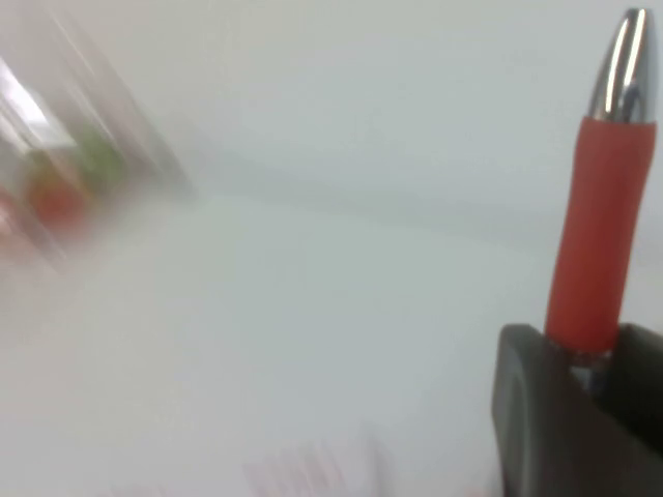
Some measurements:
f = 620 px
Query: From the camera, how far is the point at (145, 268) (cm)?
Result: About 78.2 centimeters.
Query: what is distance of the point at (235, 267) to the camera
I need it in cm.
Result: Estimated at 72.1 centimeters.
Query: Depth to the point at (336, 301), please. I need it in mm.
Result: 606 millimeters.
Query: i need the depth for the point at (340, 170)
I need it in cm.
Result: Around 74.9 centimeters.
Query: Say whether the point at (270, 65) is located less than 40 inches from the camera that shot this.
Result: Yes
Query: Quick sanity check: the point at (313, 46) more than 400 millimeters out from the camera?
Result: Yes
